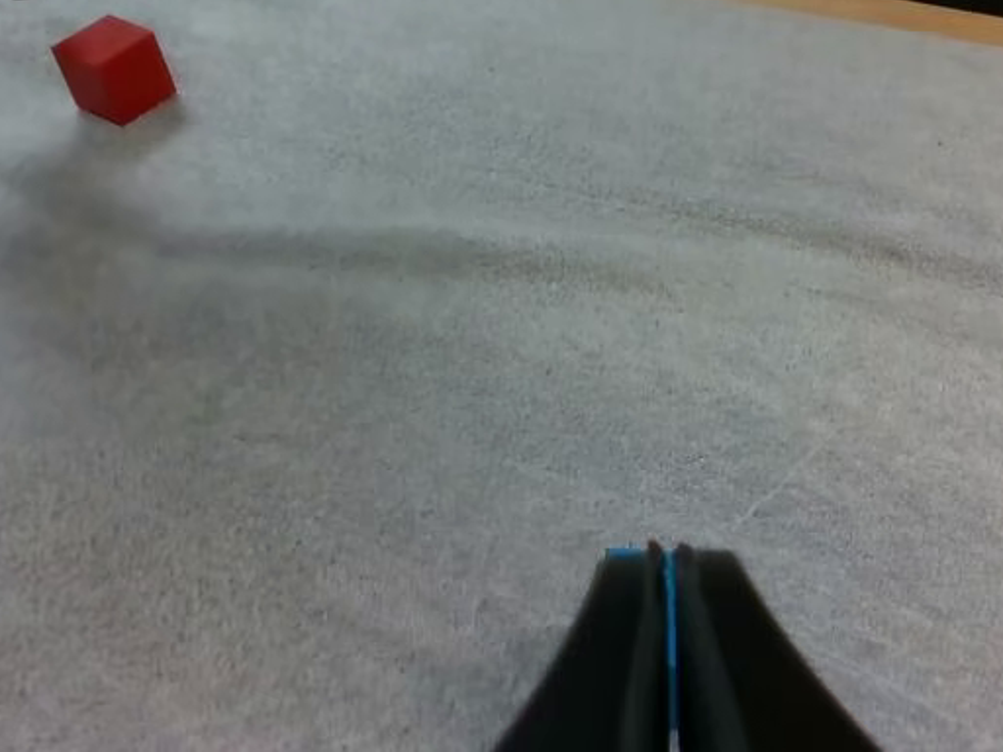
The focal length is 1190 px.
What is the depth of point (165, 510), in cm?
44.5
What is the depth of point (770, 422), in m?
0.460
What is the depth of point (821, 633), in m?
0.393
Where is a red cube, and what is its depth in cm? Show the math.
Pixel: (112, 65)
Edge pixels: (92, 23), (138, 114)
Span in the image = √((138 − 92)² + (114 − 23)²) = 102 px
Actual span ≈ 5.3 cm
Depth = focal length × actual span / span in the image = 1190 × 5.3 / 102 = 61.8 cm
